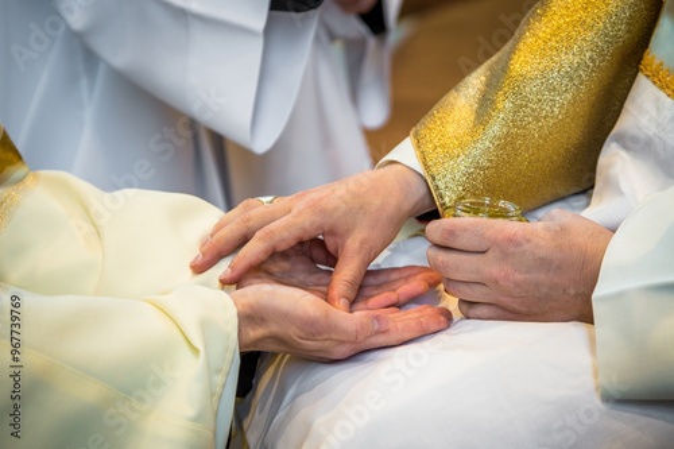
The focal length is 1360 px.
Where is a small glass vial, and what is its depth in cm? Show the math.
Location: (487, 209)
Edge pixels: (453, 206), (521, 212)
Apparent span = sqrt((521 - 453)**2 + (212 - 206)**2) = 68 px
True span ~ 5.2 cm
Distance from the camera = focal length * true span / apparent span = 1360 * 5.2 / 68 = 104.0 cm
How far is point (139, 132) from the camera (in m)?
1.335
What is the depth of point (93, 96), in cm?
131.7
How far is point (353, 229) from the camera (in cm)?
107.8
